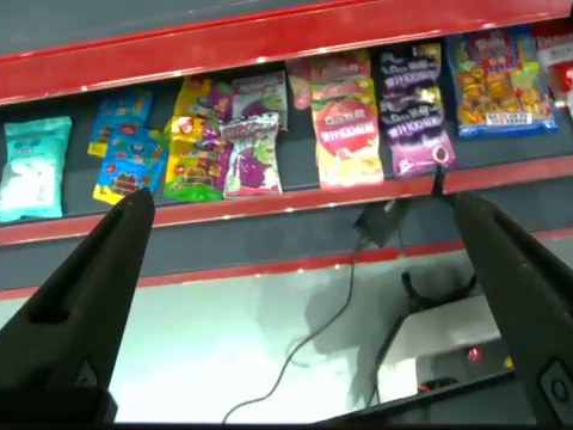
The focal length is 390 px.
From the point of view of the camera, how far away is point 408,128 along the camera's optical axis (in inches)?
27.70

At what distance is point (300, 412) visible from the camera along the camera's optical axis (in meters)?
1.088

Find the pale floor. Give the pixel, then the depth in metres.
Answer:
(219, 335), 1.135 metres

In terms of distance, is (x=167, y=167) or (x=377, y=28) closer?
(x=377, y=28)

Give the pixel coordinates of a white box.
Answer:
(455, 343)

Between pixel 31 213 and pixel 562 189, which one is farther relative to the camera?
pixel 562 189

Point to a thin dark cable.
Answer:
[313, 335]

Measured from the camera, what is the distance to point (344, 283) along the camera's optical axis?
3.708 ft

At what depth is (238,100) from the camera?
760 mm

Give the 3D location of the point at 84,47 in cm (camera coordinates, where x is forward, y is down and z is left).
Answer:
(32.9, -14.2, 17.2)

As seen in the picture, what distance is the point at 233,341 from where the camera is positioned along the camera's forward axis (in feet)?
3.705

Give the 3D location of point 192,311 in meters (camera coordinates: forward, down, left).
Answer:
(1.150, 0.288, 0.279)

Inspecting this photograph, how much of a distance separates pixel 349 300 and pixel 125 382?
2.298 ft

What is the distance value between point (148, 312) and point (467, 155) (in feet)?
3.127

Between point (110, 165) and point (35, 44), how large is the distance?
1.401 ft

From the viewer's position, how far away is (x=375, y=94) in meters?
0.738

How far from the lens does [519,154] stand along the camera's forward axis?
688mm

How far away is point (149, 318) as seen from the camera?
1155 mm

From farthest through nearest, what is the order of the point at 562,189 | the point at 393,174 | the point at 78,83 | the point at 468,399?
1. the point at 562,189
2. the point at 393,174
3. the point at 78,83
4. the point at 468,399

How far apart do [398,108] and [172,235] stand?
699 millimetres
